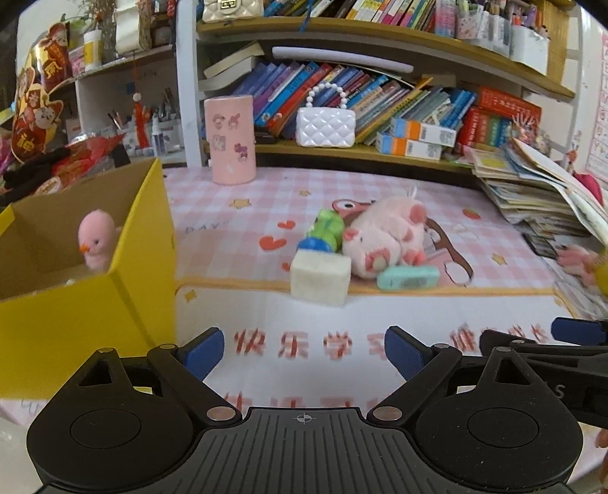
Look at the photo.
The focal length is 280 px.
Quick one: depth of the point at 220,122?
Options: 427 mm | 809 mm
-> 427 mm
In the actual world, the point at 212,178 is how far from the point at 165,312?
Options: 391 mm | 262 mm
-> 391 mm
Can you estimate how far the point at 328,135 is from the point at 392,130?
Options: 144 mm | 237 mm | 390 mm | 87 mm
-> 144 mm
checking depth order, the point at 446,375 or the point at 212,178 nearer the camera?
Options: the point at 212,178 | the point at 446,375
-> the point at 446,375
depth check: the point at 165,312 vs the point at 392,130, which is farther
Options: the point at 165,312 | the point at 392,130
-> the point at 392,130
Which has the larger distance to the camera, the point at 328,135 or the point at 153,306?
Options: the point at 328,135 | the point at 153,306
-> the point at 328,135
